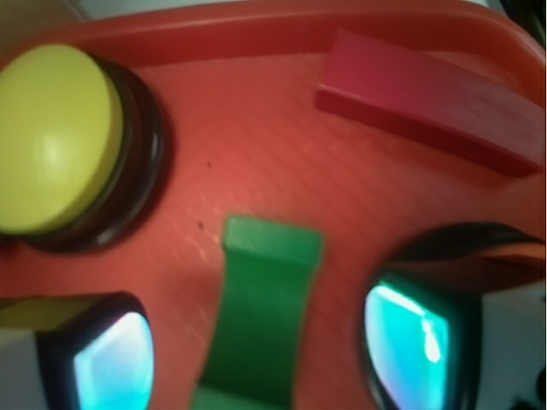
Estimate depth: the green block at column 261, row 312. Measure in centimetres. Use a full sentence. The depth of the green block at column 261, row 312 is 9.8 cm.
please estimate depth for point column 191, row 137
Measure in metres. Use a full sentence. Relative to the camera, point column 191, row 137 sits at a depth of 0.123 m.
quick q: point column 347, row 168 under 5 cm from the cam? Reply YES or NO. NO
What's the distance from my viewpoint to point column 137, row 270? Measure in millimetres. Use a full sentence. Point column 137, row 270 has a depth from the camera of 117 mm.
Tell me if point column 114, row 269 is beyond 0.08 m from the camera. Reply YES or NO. YES
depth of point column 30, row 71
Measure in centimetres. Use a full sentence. The camera is separated from point column 30, row 71 by 9.9 cm.
